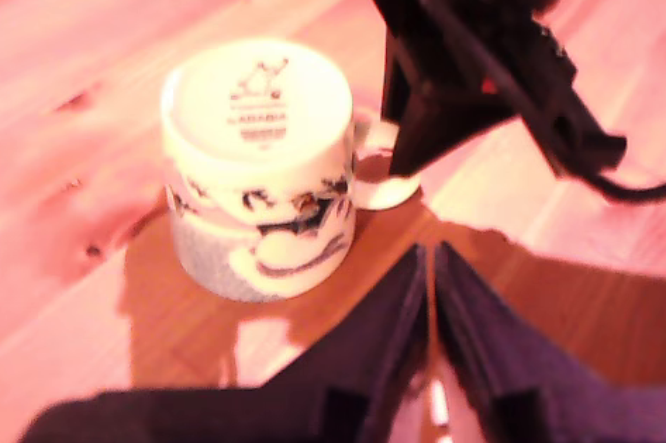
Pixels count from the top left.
Which side of the cup is the handle not on, right or left?
A: left B: right
A
With a horizontal ruler's zero at the left edge of the photo, which has the smaller reading, the handle or the cup?
A: the cup B: the handle
A
